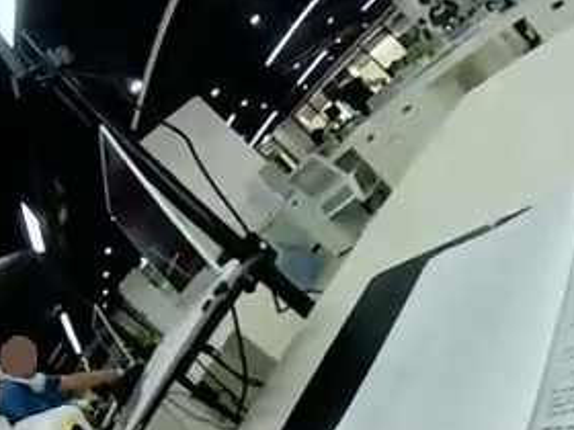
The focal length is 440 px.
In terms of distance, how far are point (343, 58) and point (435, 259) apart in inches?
221.46

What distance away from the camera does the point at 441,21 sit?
4.923 metres

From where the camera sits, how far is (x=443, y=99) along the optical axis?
252.9 centimetres

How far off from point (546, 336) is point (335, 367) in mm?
245

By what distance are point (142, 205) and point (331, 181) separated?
2814 millimetres

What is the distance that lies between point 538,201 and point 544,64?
1.671ft

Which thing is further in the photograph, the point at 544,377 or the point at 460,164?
the point at 460,164

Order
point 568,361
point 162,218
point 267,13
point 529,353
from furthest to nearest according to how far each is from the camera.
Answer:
1. point 267,13
2. point 162,218
3. point 529,353
4. point 568,361

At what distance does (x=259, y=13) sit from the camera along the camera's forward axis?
4.753 metres

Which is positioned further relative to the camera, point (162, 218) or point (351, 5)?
point (351, 5)

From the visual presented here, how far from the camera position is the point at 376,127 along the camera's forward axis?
2.811 m

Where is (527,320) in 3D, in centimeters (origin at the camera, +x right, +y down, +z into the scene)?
(12.9, 5.5, 20.3)

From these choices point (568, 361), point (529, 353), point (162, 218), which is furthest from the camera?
point (162, 218)

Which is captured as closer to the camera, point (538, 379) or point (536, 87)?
point (538, 379)

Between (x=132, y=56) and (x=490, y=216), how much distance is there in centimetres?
413.2

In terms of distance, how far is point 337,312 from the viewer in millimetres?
512

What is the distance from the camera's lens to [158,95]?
15.485 ft

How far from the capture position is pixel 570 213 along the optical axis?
0.241 metres

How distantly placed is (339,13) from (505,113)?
18.309 feet

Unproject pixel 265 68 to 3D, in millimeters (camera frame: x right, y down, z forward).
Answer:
(-377, -1995, 5712)

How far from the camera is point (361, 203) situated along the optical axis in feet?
11.006

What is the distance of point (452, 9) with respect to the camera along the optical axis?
486.6 cm

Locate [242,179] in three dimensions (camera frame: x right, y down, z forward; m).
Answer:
(-0.486, -0.395, 4.708)
